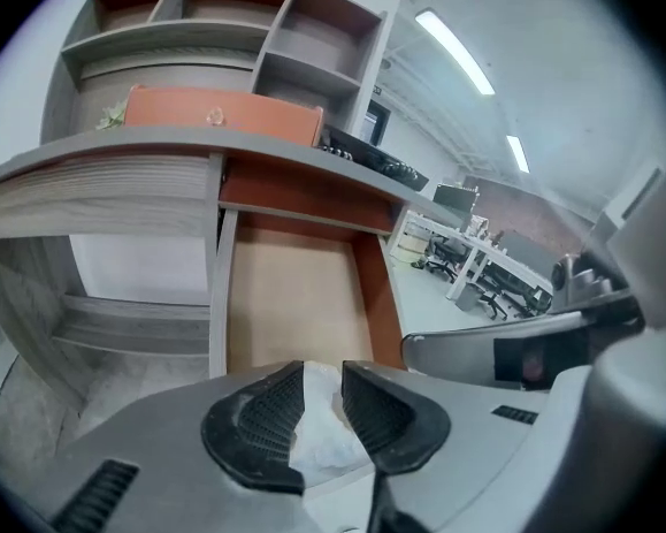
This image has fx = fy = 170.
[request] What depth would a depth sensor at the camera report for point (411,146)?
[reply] about 314 centimetres
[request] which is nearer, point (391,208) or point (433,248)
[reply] point (391,208)
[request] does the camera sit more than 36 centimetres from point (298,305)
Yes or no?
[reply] no
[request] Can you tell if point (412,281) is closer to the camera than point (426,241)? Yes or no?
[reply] yes
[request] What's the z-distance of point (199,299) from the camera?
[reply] about 42 centimetres
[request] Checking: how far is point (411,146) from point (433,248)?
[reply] about 225 centimetres
